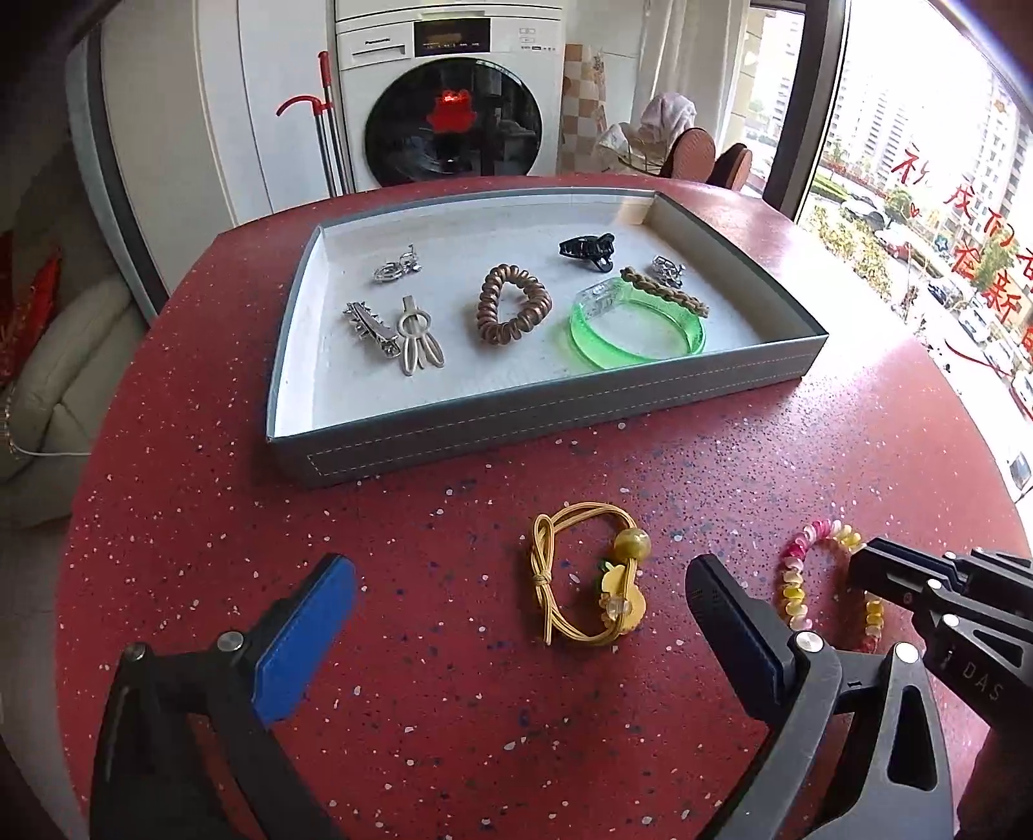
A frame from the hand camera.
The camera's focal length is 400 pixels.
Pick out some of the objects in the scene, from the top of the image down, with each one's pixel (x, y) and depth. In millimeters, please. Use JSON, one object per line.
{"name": "brown chair", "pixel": [691, 157], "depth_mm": 640}
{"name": "brown chair", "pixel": [731, 170], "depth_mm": 665}
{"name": "black claw clip", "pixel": [598, 250], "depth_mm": 240}
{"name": "silver hair clip", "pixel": [391, 271], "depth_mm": 239}
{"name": "silver hair clip", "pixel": [665, 271], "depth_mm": 247}
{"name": "brown spiral hair tie", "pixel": [640, 282], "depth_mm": 195}
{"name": "green bangle", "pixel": [590, 303], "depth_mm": 207}
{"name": "brown spiral hair tie", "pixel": [538, 304], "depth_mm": 194}
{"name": "silver hair clip", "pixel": [367, 324], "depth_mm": 201}
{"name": "silver hair clip", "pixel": [414, 324], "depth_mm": 207}
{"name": "gray tray", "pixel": [338, 410], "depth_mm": 177}
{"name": "beaded bracelet", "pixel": [841, 534], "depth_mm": 141}
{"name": "yellow hair tie", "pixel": [622, 602], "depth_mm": 118}

